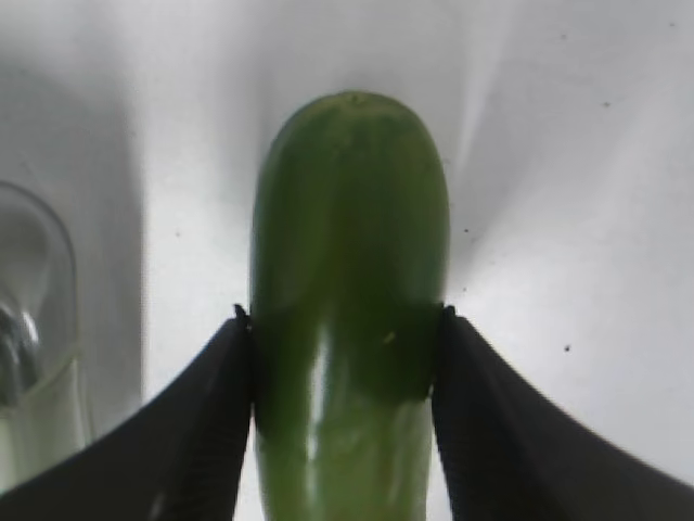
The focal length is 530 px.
### Kindly provide the distance between point x=651, y=156 and the cucumber at x=347, y=217.
About 7.2 cm

### Quick one: depth of the cucumber at x=347, y=217?
About 10.1 cm

### Quick one: depth of point x=580, y=128?
About 11.7 cm

### For the log: distance between point x=580, y=128 and point x=319, y=261?
About 6.5 cm

